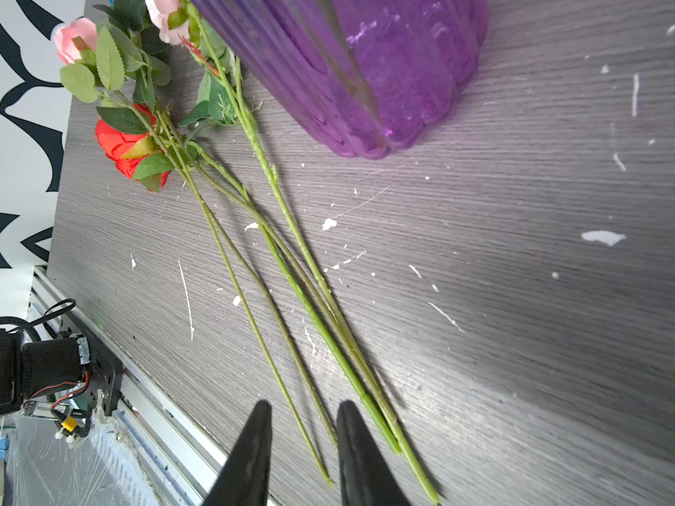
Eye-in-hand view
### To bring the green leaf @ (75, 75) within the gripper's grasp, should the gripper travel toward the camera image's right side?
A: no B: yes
A: no

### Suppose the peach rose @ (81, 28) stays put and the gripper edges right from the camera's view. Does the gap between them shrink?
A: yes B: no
B: no

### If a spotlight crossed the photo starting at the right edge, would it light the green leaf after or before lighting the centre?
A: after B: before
A: after

